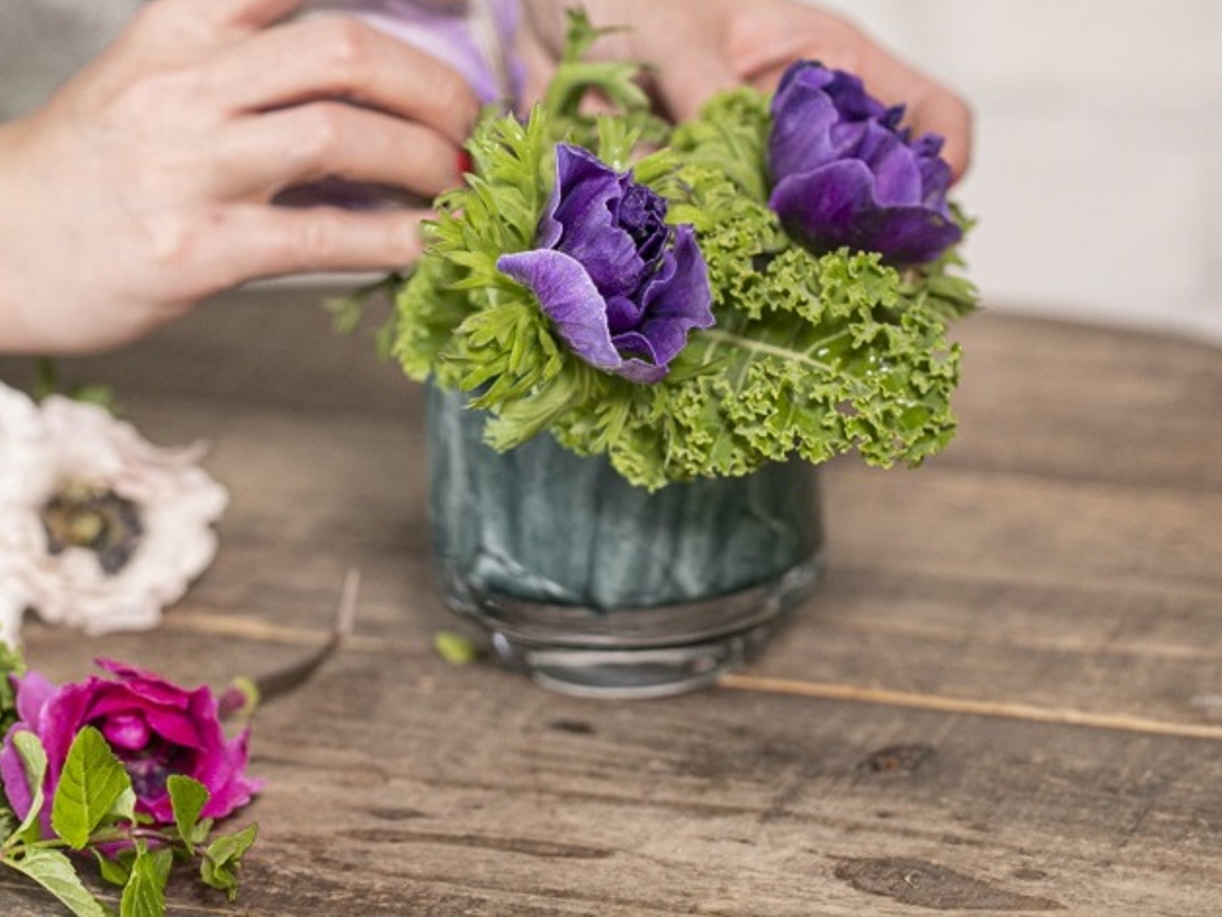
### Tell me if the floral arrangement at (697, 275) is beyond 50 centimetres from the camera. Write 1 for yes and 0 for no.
1

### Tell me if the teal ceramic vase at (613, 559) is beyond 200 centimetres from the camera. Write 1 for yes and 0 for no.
0

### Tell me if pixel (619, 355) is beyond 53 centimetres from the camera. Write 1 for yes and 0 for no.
1

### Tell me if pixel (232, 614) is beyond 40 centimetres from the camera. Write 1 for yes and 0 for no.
1

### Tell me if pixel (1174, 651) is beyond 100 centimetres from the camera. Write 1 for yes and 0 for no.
0

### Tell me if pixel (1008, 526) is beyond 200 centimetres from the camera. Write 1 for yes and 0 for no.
0

